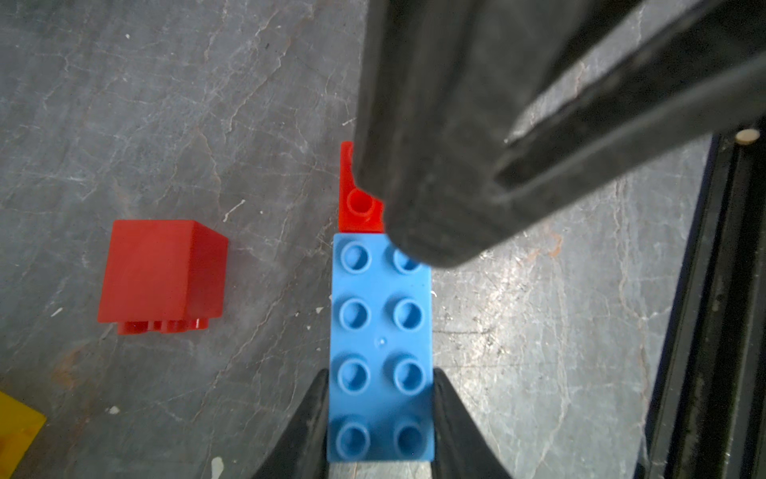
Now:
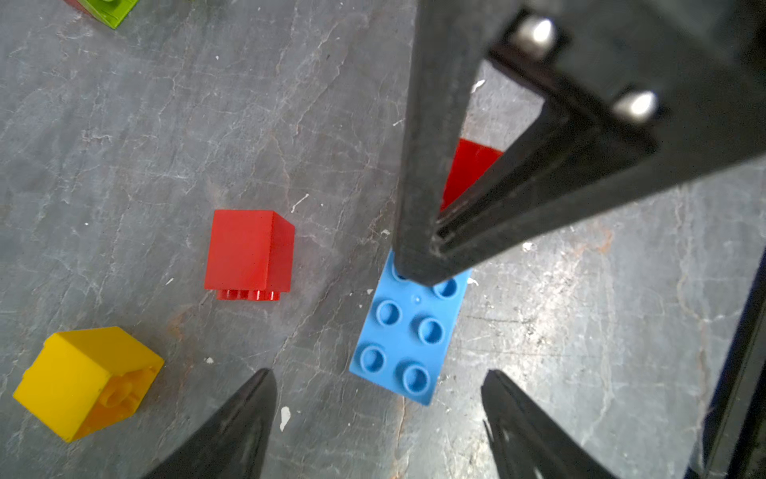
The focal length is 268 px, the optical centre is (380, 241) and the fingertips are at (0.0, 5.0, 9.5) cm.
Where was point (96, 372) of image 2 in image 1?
out of view
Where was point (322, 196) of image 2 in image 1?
[262, 202]
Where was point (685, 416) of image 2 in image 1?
[632, 413]
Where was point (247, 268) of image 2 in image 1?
[158, 290]
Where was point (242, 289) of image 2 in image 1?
[153, 319]
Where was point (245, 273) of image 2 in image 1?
[155, 298]
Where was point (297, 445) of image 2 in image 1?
out of view
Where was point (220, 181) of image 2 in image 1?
[130, 185]
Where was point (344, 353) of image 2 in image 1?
[289, 384]
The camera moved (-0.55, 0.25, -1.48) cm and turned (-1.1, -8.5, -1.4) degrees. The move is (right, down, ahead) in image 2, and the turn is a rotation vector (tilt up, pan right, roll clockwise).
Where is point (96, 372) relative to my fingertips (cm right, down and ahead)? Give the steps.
Match in image 1: out of view, so can't triangulate
Depth ≈ 12.8 cm
Right of the camera ≈ -13.6 cm
Down from the camera ≈ 5.9 cm
From the fingertips = (right, down, depth) - fingertips = (-13.6, 5.9, 12.8) - (0.0, 5.0, 9.5) = (-13.6, 0.9, 3.3) cm
Between the fingers? no
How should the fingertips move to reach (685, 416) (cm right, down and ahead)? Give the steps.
Match in image 1: (632, 413)
Lens distortion: small
Corrected for the turn = (632, 413) rotated by (1.1, 8.5, 1.4) degrees = (710, 442)
Shift in y = 442 - 416 = 26 px
Pixels from centre = 442 - 241 = 201 px
Depth = (focal length * move down - pixels from centre * move ahead) / shift = (268 * 0.25 - 201 * (-1.48)) / 26 = (67 - (-297.48)) / 26 = 364.48 / 26 = 14.0 cm
Right of the camera ≈ 16.0 cm
Down from the camera ≈ 8.6 cm
From the fingertips = (right, down, depth) - fingertips = (16.0, 8.6, 14.0) - (0.0, 5.0, 9.5) = (16.0, 3.6, 4.5) cm
Between the fingers? no
